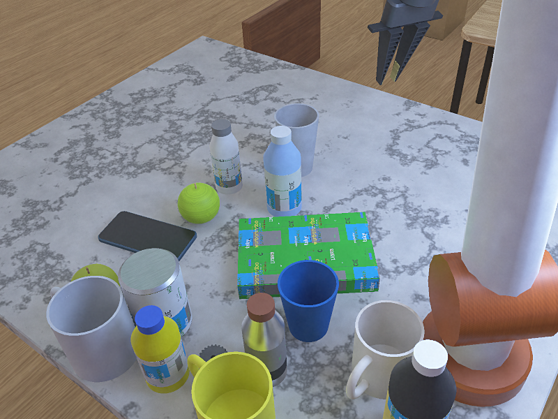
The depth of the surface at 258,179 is 951 millimeters.
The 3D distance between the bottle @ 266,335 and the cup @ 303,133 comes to 387 millimeters.
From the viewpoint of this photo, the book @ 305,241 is 797 millimeters away.
